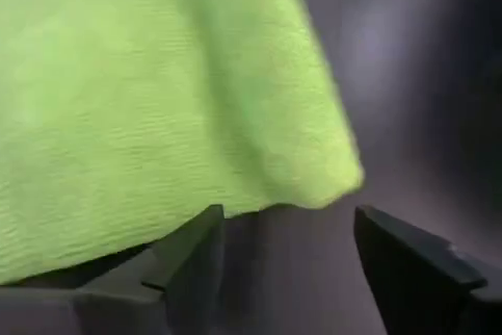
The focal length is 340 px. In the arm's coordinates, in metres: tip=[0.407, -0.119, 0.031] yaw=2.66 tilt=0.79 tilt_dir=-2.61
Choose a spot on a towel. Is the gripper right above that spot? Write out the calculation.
Towel: at (132, 105)
Going straight down, the gripper lands at: (246, 236)
Offset right in the picture ≈ -0.051 m
Offset up in the picture ≈ 0.046 m
Picture right, in the arm's axes = (cos(yaw), sin(yaw)) = (cos(2.66), sin(2.66)) = (-0.886, 0.463)
Picture up, in the arm's axes = (-sin(yaw), cos(yaw)) = (-0.463, -0.886)
Move = offset right · picture right + offset up · picture up = -0.051 · (-0.886, 0.463) + 0.046 · (-0.463, -0.886) = (0.024, -0.064) m
New position = tip + move = (0.407, -0.119) + (0.024, -0.064) = (0.431, -0.183) m
Distance to move = √(0.024² + (-0.064)²) = 0.068 m
Lined up (within 0.02 m)? 0.068 ≥ 0.02, so no
